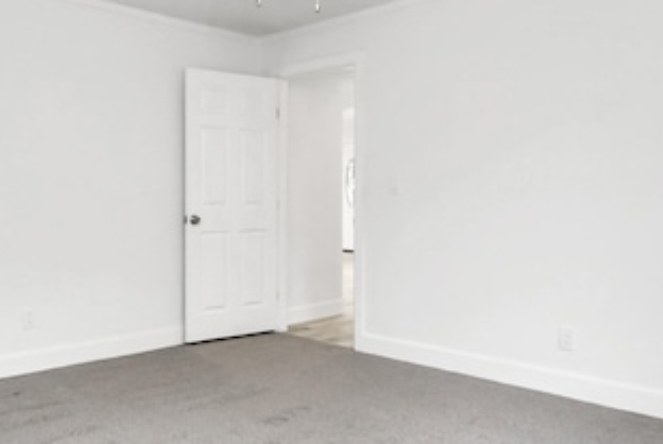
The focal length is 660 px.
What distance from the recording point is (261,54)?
5522 millimetres

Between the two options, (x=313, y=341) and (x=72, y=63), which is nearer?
(x=72, y=63)

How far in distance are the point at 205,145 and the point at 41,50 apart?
134cm

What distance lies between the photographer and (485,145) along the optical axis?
164 inches

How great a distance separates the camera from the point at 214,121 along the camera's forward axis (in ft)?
16.2

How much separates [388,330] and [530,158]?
155cm

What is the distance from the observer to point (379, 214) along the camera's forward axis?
15.5 ft

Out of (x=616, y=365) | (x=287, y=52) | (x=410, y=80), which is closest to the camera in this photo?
(x=616, y=365)

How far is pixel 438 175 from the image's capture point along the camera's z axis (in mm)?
4397

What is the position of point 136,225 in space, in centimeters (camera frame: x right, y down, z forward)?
(-142, 2, 464)

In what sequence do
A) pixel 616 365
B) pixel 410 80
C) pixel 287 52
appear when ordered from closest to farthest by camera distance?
pixel 616 365 < pixel 410 80 < pixel 287 52

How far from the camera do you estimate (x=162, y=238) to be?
4814mm

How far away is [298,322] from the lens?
5.72 m

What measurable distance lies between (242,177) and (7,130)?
1.80m

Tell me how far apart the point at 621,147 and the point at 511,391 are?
1497mm

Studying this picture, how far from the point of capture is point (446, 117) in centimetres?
434

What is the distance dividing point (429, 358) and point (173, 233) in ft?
6.75

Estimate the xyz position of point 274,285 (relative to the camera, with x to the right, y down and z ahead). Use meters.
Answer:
(-0.49, 0.52, 5.39)

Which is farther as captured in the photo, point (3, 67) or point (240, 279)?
point (240, 279)

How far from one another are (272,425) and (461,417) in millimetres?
979

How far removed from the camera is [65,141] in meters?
4.22

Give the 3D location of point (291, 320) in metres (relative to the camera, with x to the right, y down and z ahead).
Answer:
(-0.36, 0.84, 5.66)

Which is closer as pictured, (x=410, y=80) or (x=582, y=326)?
(x=582, y=326)
